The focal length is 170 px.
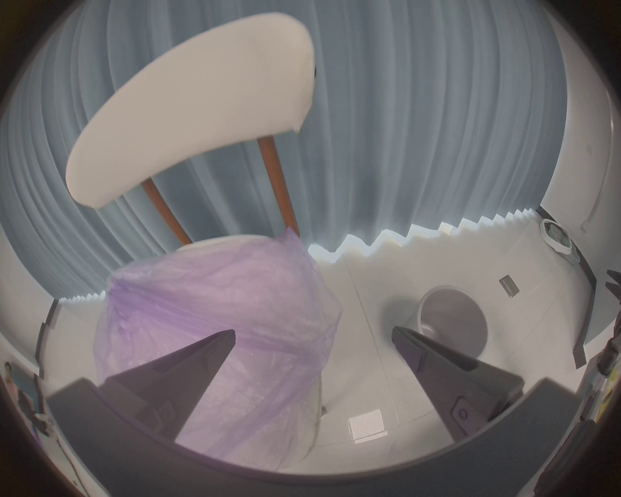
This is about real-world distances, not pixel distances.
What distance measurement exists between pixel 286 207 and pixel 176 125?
23.8 centimetres

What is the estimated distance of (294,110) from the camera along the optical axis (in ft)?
0.48

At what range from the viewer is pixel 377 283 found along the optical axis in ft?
2.30

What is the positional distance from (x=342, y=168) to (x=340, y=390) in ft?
2.44

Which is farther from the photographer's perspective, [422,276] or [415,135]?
[422,276]

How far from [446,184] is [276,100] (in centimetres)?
84.3

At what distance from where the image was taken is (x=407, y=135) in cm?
50.6

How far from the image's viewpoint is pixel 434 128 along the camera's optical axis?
429mm

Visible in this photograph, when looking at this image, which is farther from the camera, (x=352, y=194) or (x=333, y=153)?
(x=352, y=194)

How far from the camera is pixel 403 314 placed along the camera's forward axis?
1.924 ft

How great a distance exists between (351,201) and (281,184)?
46.9 centimetres

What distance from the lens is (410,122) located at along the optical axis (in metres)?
0.47

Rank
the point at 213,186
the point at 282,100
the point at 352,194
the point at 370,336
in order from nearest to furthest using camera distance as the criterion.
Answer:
the point at 282,100 < the point at 213,186 < the point at 370,336 < the point at 352,194

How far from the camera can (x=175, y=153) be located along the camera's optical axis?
214 millimetres

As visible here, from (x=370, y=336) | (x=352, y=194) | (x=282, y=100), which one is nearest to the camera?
(x=282, y=100)

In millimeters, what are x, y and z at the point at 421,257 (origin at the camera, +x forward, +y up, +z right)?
(758, -41, 566)

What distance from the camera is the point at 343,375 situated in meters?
0.47

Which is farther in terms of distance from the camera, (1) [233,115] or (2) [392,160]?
(2) [392,160]

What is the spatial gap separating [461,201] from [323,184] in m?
0.79

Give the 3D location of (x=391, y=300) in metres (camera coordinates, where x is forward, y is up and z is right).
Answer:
(0.636, -0.213, 0.335)

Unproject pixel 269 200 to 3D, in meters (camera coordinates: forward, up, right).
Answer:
(0.582, 0.174, -0.150)

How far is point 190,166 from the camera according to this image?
16.49 inches

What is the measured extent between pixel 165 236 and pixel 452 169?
4.200 feet
